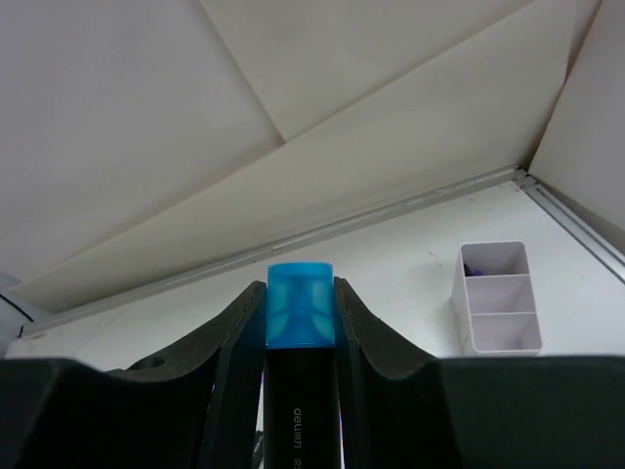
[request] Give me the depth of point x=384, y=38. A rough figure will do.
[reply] It's about 59 centimetres away.
